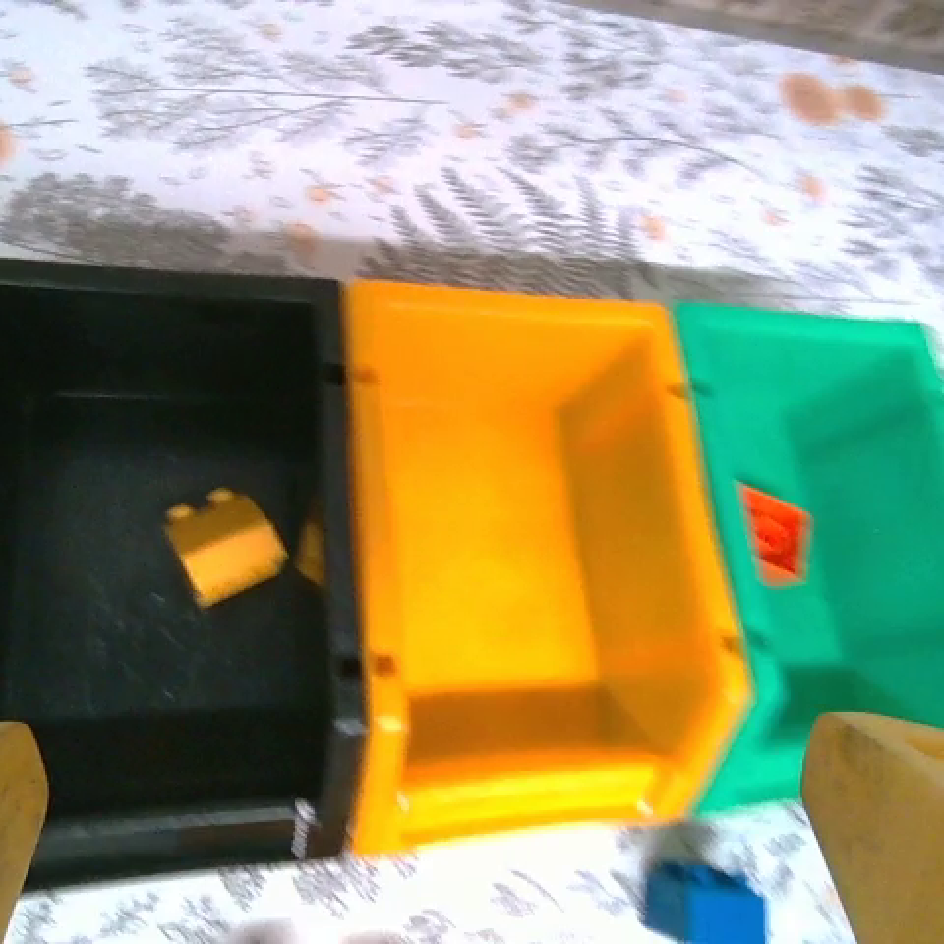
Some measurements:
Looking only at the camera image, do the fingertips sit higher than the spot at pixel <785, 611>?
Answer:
No
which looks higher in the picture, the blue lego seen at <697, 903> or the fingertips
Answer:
The fingertips
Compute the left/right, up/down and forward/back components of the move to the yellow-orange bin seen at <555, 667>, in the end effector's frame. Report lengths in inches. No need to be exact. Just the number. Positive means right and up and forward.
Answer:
[2, -5, 7]
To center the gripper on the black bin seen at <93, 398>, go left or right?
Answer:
left
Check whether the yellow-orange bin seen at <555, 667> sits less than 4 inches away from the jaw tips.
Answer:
No
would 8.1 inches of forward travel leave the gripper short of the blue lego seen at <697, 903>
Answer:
No
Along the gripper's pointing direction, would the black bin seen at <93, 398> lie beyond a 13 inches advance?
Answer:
No
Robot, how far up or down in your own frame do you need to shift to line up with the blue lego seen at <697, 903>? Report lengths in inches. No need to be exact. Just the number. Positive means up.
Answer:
-7
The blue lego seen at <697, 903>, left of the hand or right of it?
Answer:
right
